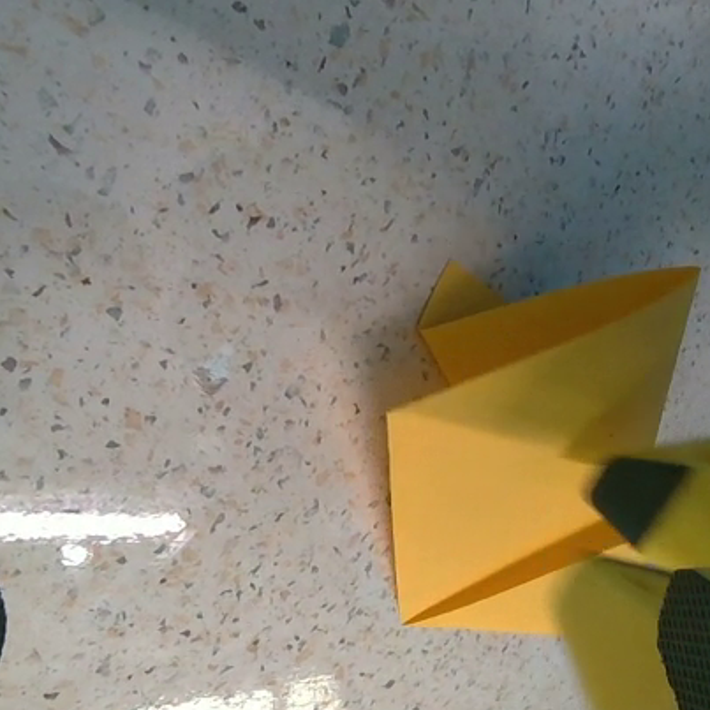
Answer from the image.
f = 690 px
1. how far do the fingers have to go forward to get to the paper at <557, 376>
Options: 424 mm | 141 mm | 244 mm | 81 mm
81 mm
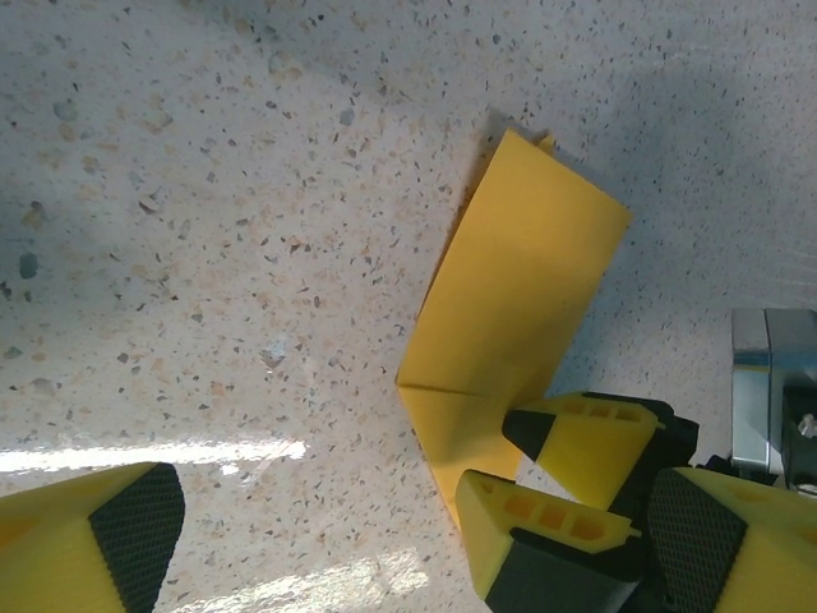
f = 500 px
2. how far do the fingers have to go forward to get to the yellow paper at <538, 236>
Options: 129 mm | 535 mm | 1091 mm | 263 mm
129 mm
